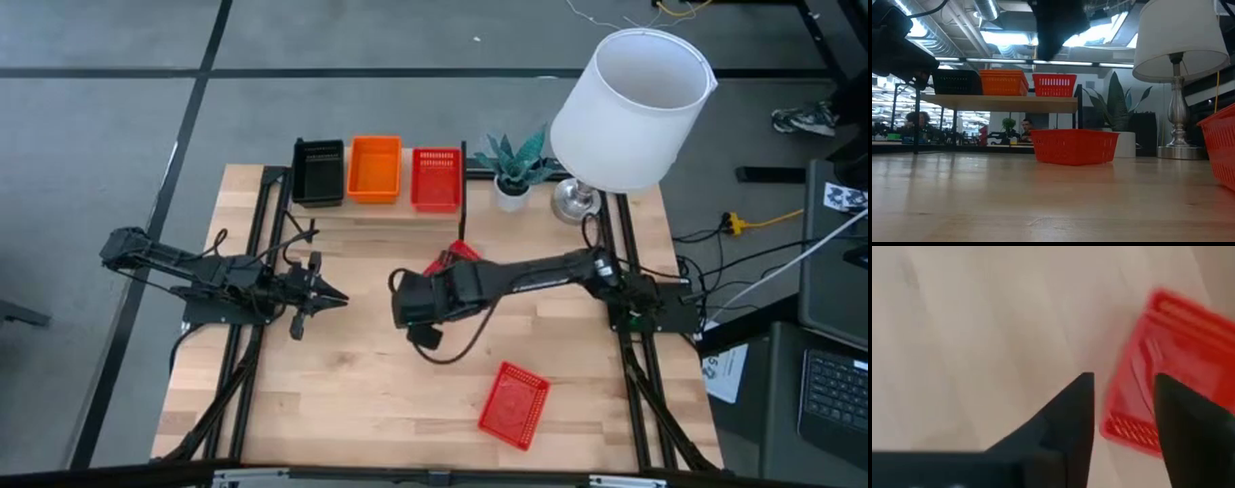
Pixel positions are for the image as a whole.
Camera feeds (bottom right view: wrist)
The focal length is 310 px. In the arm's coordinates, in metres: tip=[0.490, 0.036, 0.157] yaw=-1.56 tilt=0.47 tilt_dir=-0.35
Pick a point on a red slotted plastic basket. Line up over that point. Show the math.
Red slotted plastic basket: at (1203, 383)
Spot straight below the gripper: (1074, 367)
Gap right in the picture ≈ 0.122 m
Gap up in the picture ≈ -0.016 m
Picture right, in the arm's axes = (cos(yaw), sin(yaw)) = (cos(-1.56), sin(-1.56)) = (0.011, -1.000)
Picture up, in the arm's axes = (-sin(yaw), cos(yaw)) = (1.000, 0.011)
Move = gap right * picture right + gap up * picture up = 0.122 * (0.011, -1.000) + (-0.016) * (1.000, 0.011) = (-0.015, -0.122) m
New position = tip + move = (0.490, 0.036) + (-0.015, -0.122) = (0.475, -0.086) m
Distance to move = sqrt((-0.015)^2 + (-0.122)^2) = 0.123 m
Lined up to begin with (within 0.02 m)? 0.123 >= 0.02, so no
